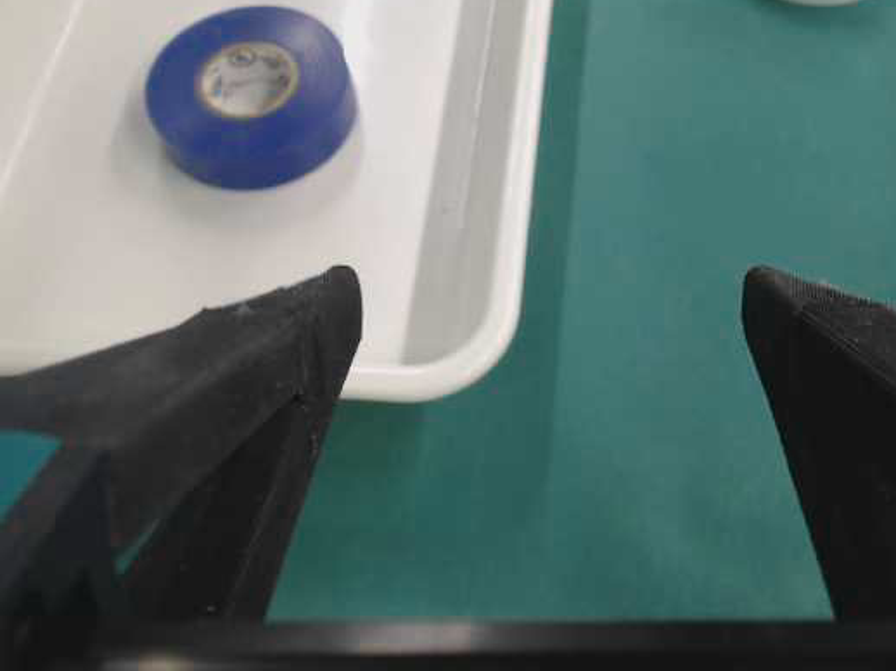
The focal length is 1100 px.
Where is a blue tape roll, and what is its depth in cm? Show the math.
Pixel: (251, 104)
Edges: (158, 129), (346, 66)
Size in the image = √((346 − 158)² + (129 − 66)²) = 198 px
Physical size ≈ 7.2 cm
Distance = focal length × physical size / size in the image = 1100 × 7.2 / 198 = 40.0 cm
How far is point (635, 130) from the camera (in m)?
0.42
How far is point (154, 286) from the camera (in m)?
0.39
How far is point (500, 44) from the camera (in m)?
0.43
